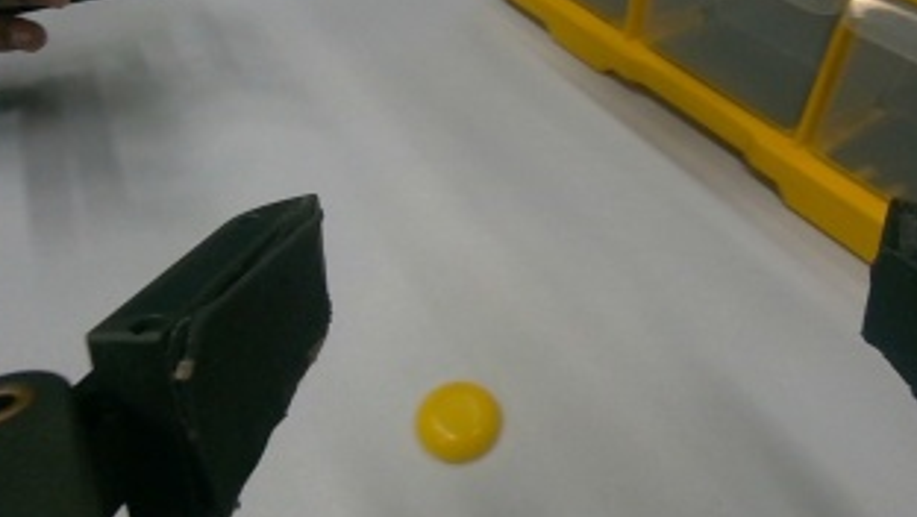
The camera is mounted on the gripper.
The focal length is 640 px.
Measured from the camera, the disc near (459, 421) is 0.214 m away.
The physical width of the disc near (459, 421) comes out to 0.030 m.
